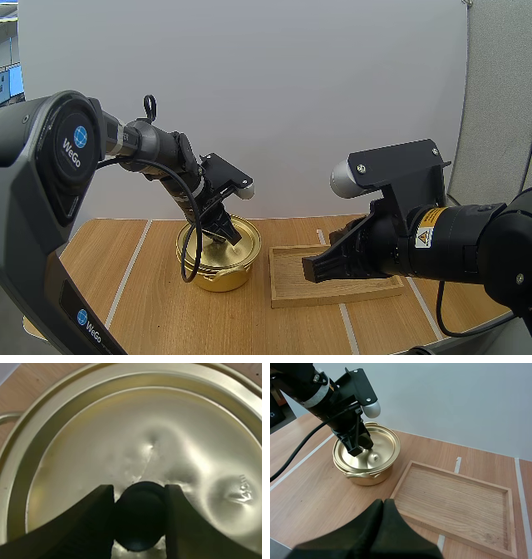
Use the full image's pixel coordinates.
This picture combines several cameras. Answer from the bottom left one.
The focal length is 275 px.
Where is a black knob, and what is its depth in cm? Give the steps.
Location: (139, 519)
Opposite edges: (140, 482), (140, 551)
Span in pixels = 551 − 482 = 69 px
Actual span ≈ 2.9 cm
Depth = focal length × actual span ÷ span in pixels = 275 × 2.9 ÷ 69 = 11.6 cm
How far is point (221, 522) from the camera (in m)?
0.14
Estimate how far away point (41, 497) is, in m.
0.15
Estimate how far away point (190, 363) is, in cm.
14.1
